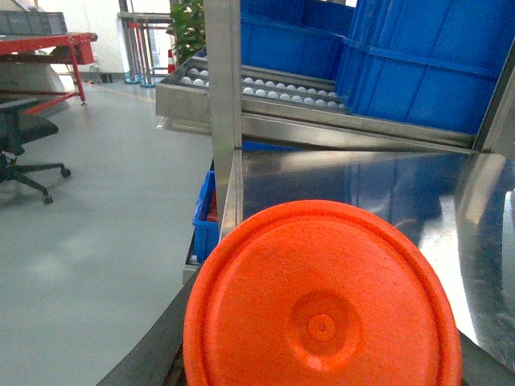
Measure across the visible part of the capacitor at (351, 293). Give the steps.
Real size ~ 5.0 cm
Opposite edges: (191, 293), (444, 293)
Size in pixels = 444 - 191 = 253 px
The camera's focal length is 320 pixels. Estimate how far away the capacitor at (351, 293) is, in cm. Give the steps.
Depth = focal length * real size / size in pixels = 320 * 5.0 / 253 = 6.3 cm
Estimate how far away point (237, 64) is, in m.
0.646
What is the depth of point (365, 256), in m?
0.063
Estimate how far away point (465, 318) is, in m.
0.341
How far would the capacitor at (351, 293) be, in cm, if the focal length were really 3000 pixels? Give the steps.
Depth = focal length * real size / size in pixels = 3000 * 5.0 / 253 = 59.3 cm
